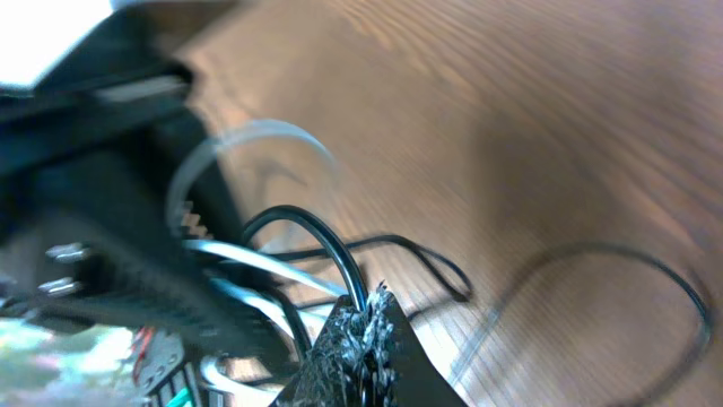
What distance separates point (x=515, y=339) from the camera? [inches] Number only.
10.2
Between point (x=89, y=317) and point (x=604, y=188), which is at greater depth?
point (x=604, y=188)
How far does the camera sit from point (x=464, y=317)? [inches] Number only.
11.1
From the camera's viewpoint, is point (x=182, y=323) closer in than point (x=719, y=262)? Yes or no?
yes
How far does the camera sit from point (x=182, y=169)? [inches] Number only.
4.8
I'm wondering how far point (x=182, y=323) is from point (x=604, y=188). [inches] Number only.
11.3
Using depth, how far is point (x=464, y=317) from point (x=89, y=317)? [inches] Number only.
9.5
